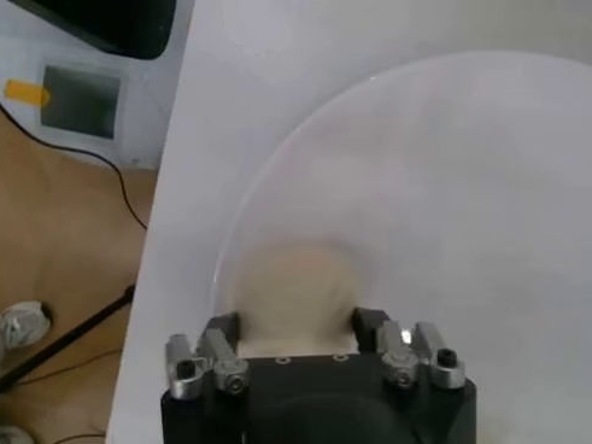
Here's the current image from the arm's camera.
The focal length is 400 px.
Do you think point (x=133, y=159) or the baozi at (x=292, y=290) is closer to the camera? The baozi at (x=292, y=290).
distance from camera to point (x=584, y=149)? 9.7 in.
i need the depth for point (x=503, y=17) 10.1 in.
I need to know which of point (x=235, y=188) and point (x=118, y=135) is farther from the camera. Point (x=118, y=135).
